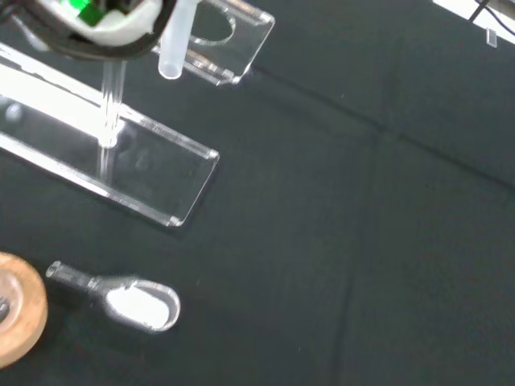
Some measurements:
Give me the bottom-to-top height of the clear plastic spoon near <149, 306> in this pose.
2.4 centimeters
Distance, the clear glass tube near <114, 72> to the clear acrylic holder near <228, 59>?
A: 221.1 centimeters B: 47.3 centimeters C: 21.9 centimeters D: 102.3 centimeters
C
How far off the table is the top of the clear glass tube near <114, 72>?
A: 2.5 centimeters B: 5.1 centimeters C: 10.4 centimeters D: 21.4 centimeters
C
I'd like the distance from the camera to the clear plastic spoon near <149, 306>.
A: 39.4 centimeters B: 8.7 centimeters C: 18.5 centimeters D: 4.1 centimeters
A
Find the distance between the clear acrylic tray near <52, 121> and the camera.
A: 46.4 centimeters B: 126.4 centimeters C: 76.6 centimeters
A
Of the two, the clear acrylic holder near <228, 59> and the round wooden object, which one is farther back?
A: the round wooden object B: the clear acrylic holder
B
